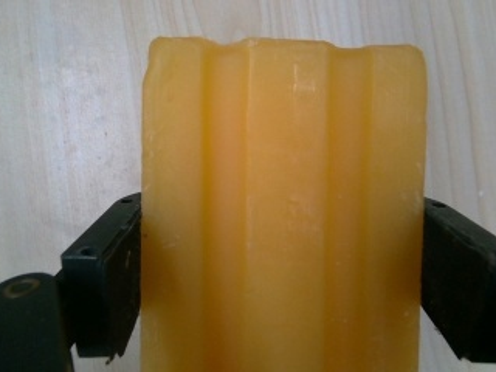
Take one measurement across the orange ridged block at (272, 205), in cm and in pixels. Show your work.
True size: about 6.7 cm
Opposite edges: (143, 204), (422, 207)
Size in pixels = sqrt((422 - 143)^2 + (207 - 204)^2) = 279 px
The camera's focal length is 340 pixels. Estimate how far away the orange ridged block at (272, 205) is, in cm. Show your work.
Distance = focal length * true size / size in pixels = 340 * 6.7 / 279 = 8.2 cm
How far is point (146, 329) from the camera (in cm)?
8.0
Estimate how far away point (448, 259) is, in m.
0.074
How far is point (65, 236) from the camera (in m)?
0.177
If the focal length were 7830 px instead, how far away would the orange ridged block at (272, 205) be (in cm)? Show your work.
Distance = focal length * true size / size in pixels = 7830 * 6.7 / 279 = 188.0 cm
